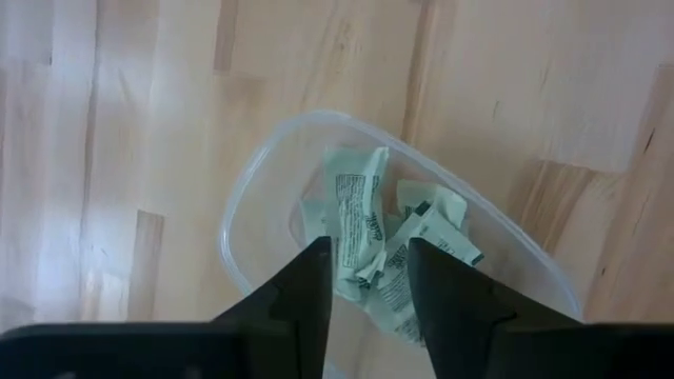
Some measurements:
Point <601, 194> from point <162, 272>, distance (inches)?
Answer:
About 9.9 inches.
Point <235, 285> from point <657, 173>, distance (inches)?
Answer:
About 8.8 inches.
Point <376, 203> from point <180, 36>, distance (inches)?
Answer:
About 6.3 inches.
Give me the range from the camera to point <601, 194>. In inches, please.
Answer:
About 6.0 inches.
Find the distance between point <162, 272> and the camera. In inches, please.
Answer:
About 8.9 inches.
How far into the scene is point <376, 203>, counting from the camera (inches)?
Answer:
About 5.9 inches.
